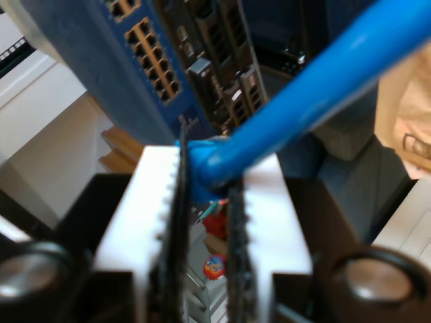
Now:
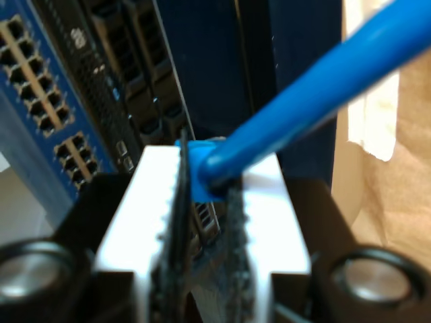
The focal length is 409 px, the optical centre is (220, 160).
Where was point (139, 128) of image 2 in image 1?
[194, 14]
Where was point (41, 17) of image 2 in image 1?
out of view
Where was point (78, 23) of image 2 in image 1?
out of view
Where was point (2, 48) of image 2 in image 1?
out of view
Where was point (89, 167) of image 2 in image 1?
[154, 55]
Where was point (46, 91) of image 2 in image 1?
out of view
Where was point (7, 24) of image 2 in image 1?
out of view
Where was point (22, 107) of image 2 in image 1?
out of view
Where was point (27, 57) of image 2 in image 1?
out of view
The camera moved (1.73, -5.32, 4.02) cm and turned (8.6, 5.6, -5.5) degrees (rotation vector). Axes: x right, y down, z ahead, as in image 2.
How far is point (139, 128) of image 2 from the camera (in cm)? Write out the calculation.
In image 1: (194, 14)
Lens distortion: small
With the camera's turn undone = (194, 14) rotated by (-8.6, -5.6, 5.5) degrees = (166, 76)
Shift in y = 76 − 128 = -52 px
Pixels from centre = 76 − 160 = -84 px
Depth = (focal length × move down − pixels from centre × move ahead) ÷ shift = (409 × (-5.32) − (-84) × 4.02) ÷ (-52) = (-2175.88 − (-337.68)) ÷ (-52) = -1838.2 ÷ (-52) = 35.4 cm
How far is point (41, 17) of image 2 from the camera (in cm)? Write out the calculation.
In image 1: out of view, so can't triangulate
Depth ≈ 26.4 cm
